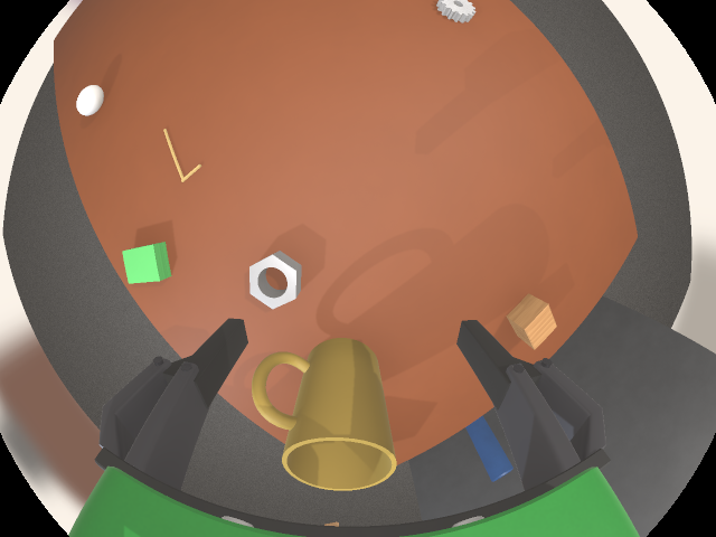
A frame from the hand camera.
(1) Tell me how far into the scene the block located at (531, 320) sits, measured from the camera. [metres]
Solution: 0.184 m
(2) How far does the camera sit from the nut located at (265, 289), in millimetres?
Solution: 191 mm
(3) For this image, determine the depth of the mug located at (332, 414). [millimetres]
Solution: 124 mm
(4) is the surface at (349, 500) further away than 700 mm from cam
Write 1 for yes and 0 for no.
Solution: 1
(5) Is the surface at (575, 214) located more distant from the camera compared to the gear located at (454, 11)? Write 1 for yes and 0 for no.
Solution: 1
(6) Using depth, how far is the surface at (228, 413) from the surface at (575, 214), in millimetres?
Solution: 1881 mm
